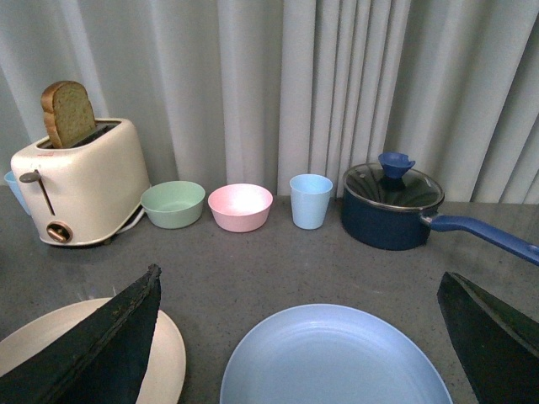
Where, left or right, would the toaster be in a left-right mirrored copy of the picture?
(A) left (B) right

B

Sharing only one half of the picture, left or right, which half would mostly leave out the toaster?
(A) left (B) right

B

